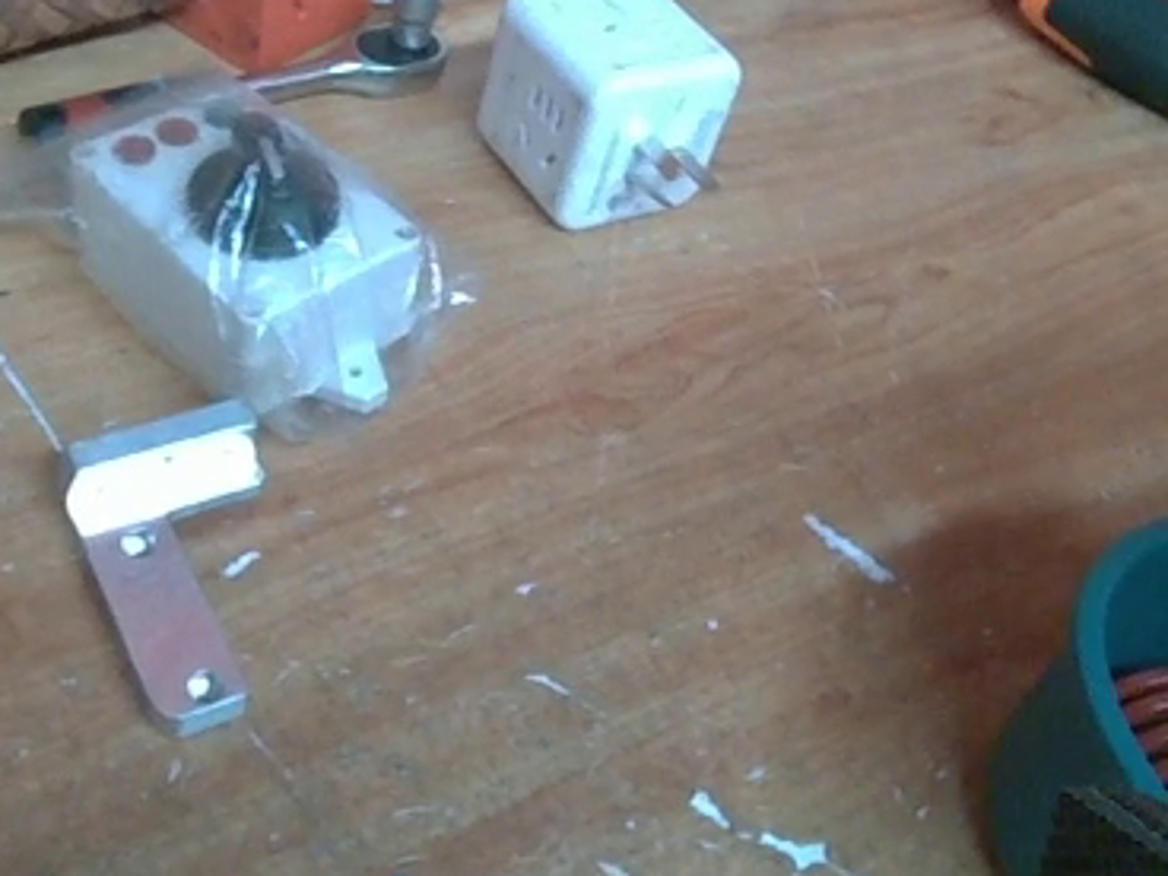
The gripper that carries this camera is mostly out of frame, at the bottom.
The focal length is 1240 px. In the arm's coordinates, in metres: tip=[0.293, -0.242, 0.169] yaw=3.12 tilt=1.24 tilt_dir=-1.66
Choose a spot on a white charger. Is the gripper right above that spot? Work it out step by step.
White charger: at (614, 87)
Spot straight below the gripper: below the image
Gap right in the image ~ 0.064 m
Gap up in the image ~ 0.275 m
Image right, in the arm's axes = (cos(yaw), sin(yaw)) = (cos(3.12), sin(3.12)) = (-1.000, 0.022)
Image up, in the arm's axes = (-sin(yaw), cos(yaw)) = (-0.022, -1.000)
Move = gap right * image right + gap up * image up = 0.064 * (-1.000, 0.022) + 0.275 * (-0.022, -1.000) = (-0.070, -0.274) m
Target = tip + move = (0.293, -0.242) + (-0.070, -0.274) = (0.223, -0.516) m
Length of the move = sqrt((-0.070)**2 + (-0.274)**2) = 0.283 m
Lined up (within 0.02 m)? 0.283 >= 0.02, so no
